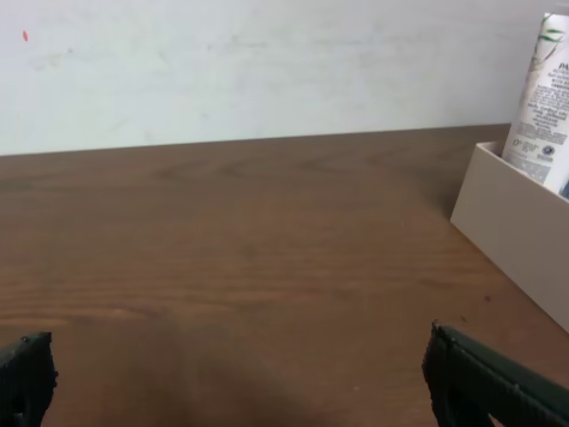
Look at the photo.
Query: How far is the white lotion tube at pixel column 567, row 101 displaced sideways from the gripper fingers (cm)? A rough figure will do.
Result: Right 26 cm.
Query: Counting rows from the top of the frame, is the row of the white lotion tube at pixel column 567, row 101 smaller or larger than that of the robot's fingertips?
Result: Smaller.
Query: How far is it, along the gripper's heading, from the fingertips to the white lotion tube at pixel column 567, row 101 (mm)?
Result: About 232 mm.
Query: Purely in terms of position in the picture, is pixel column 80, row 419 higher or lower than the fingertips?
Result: Lower.
